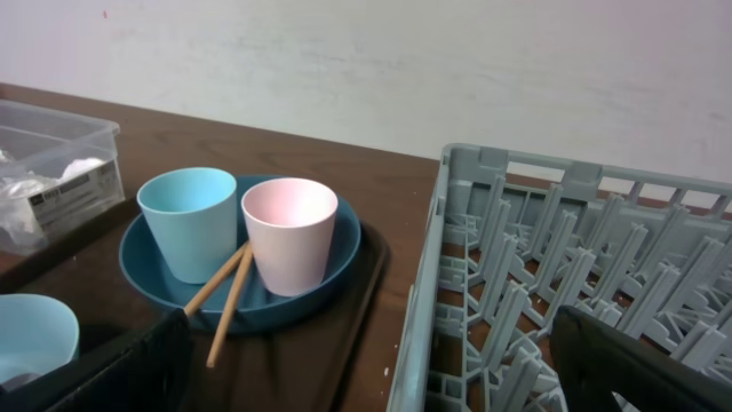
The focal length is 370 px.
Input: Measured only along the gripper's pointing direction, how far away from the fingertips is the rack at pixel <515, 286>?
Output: 11.1 cm
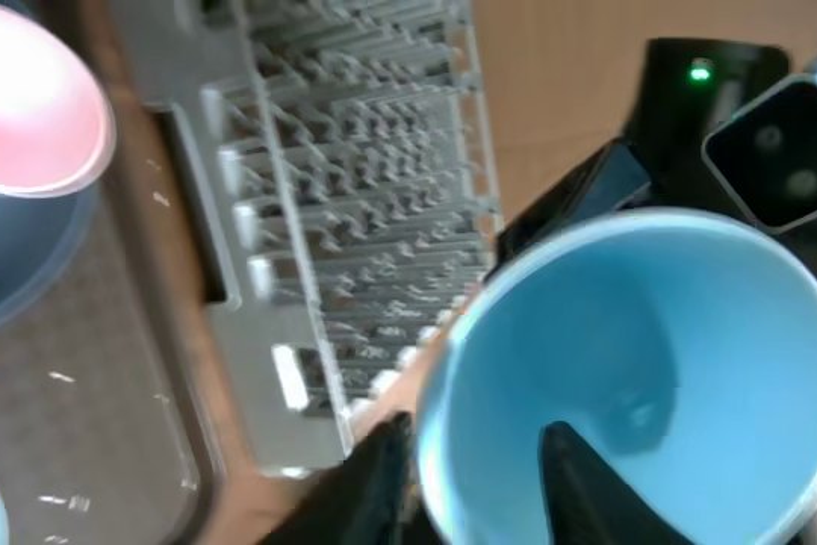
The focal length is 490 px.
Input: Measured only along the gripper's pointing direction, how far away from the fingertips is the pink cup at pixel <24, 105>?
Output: 15.2 cm
